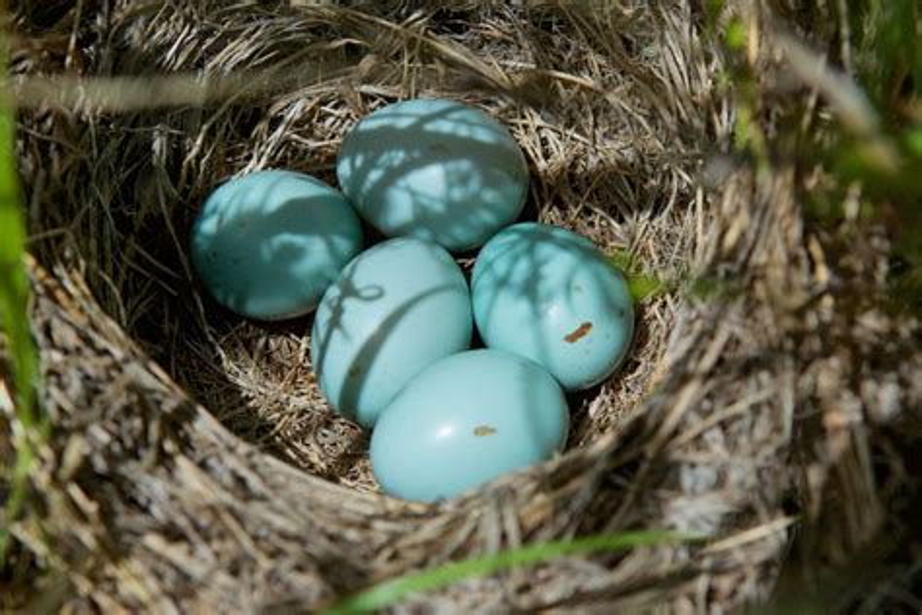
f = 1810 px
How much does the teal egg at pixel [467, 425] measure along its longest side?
I'd say 19 millimetres.
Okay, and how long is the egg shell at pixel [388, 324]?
Roughly 19 millimetres.
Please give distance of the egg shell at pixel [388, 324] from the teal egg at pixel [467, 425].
Around 16 millimetres.
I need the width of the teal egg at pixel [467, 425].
Just about 12 millimetres.
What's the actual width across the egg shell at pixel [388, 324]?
13 millimetres wide.
